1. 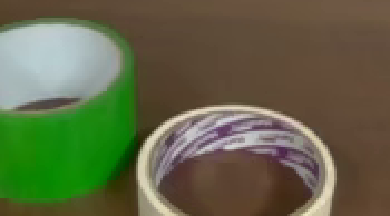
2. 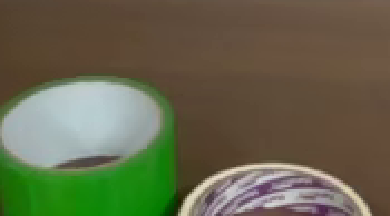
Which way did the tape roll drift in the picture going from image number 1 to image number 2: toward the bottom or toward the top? toward the bottom
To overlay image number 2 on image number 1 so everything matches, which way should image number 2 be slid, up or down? up
